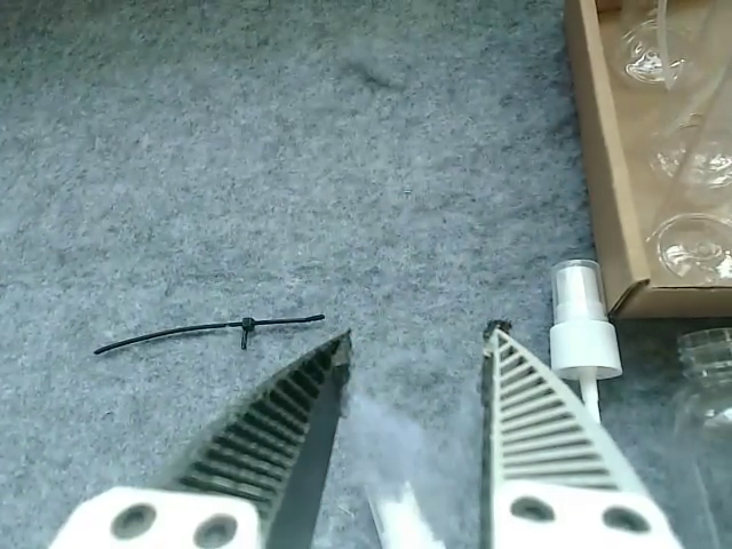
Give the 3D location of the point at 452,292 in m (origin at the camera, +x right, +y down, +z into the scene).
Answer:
(0.036, 0.008, 0.215)

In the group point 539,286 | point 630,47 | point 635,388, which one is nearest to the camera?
point 635,388

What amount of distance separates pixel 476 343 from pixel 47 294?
21.2 cm

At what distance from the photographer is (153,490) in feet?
0.259

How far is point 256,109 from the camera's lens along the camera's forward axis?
27.2 centimetres

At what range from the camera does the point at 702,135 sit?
21.3 centimetres

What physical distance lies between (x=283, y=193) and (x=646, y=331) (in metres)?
0.167

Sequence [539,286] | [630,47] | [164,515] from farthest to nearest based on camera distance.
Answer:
[630,47]
[539,286]
[164,515]

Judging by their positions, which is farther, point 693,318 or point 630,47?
point 630,47

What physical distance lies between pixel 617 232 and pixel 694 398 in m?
0.063

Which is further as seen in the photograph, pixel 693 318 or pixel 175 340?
pixel 175 340

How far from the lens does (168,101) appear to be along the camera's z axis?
287 mm

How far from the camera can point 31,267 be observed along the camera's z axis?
268 mm

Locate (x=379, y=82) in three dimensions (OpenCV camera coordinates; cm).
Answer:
(0.7, -9.6, 26.0)

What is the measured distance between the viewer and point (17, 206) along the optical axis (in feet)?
0.935

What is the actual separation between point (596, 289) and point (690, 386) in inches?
1.72

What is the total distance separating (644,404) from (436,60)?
0.181 meters

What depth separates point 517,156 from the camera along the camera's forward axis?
230mm

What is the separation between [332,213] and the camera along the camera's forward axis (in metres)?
0.241

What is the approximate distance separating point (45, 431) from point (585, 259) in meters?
0.247

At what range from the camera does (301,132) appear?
26.1cm

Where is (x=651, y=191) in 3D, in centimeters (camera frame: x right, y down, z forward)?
(11.5, -3.3, 20.9)
